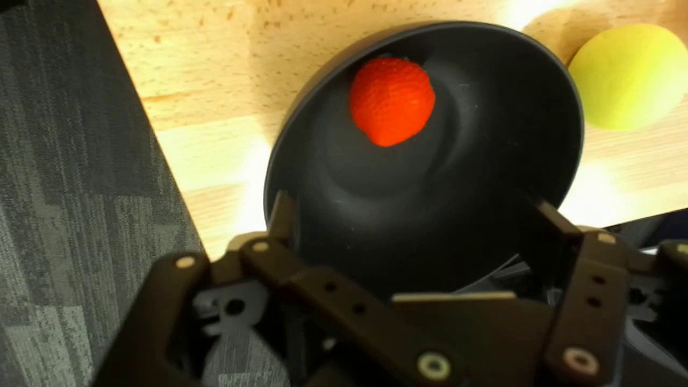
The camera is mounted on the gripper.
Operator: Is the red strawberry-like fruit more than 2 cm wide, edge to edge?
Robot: Yep.
